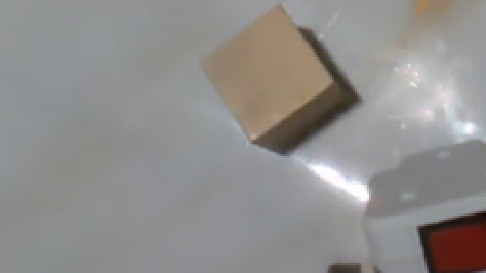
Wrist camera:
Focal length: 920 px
Q1. With the gripper opened to 2 cm, will the small tan wooden cube fit between the fingers?
A1. no

Q2. Please determine how far apart the holder @ column 464, row 235 and the small tan wooden cube @ column 277, row 74 are. Round it.
A2. The distance separating the holder and the small tan wooden cube is roughly 8 cm.

Q3. Can you tell how far the holder is from the camera? Round it.
A3. Relative to the camera, the holder sits at a depth of 21 cm.

Q4. Could you estimate how far the small tan wooden cube is from the camera? Round it.
A4. In this image, the depth of the small tan wooden cube is roughly 27 cm.

